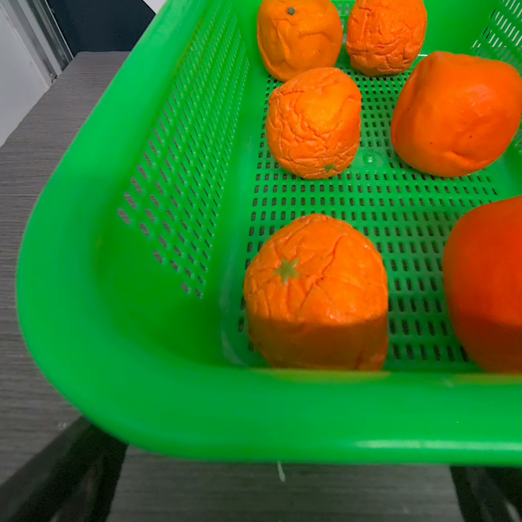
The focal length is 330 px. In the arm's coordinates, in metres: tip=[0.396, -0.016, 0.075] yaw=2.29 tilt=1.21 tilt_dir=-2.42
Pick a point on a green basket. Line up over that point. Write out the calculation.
Green basket: at (307, 428)
Spot straight below the gripper: (277, 413)
Error right in the image ~ 0.006 m
Error up in the image ~ -0.012 m
Image right, in the arm's axes = (cos(yaw), sin(yaw)) = (cos(2.29), sin(2.29)) = (-0.659, 0.752)
Image up, in the arm's axes = (-sin(yaw), cos(yaw)) = (-0.752, -0.659)
Move = error right * image right + error up * image up = 0.006 * (-0.659, 0.752) + (-0.012) * (-0.752, -0.659) = (0.005, 0.012) m
Goal = tip + move = (0.396, -0.016) + (0.005, 0.012) = (0.401, -0.004) m
Length of the move = sqrt(0.005**2 + 0.012**2) = 0.013 m
Already lined up (within 0.02 m)? 0.013 < 0.02, so yes
